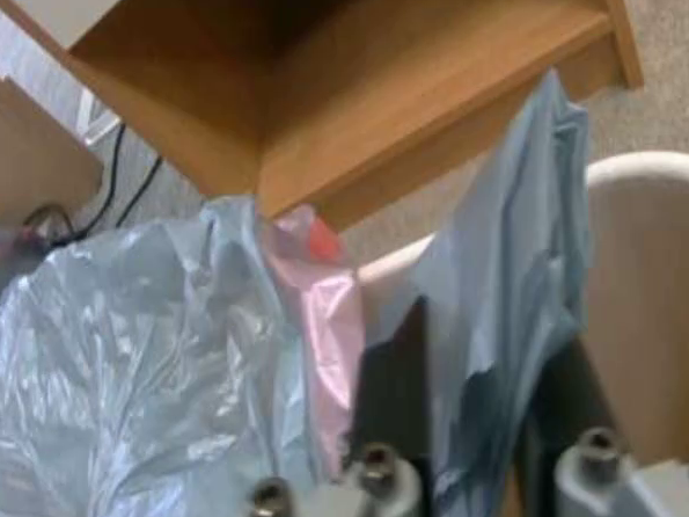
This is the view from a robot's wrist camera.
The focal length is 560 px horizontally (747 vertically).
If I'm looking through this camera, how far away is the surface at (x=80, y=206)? 1073 millimetres
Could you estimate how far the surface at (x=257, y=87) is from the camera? 640 millimetres
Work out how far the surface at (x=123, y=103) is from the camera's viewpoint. 484 millimetres
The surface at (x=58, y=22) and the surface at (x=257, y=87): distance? 214 millimetres
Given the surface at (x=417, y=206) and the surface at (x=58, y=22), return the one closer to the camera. the surface at (x=58, y=22)
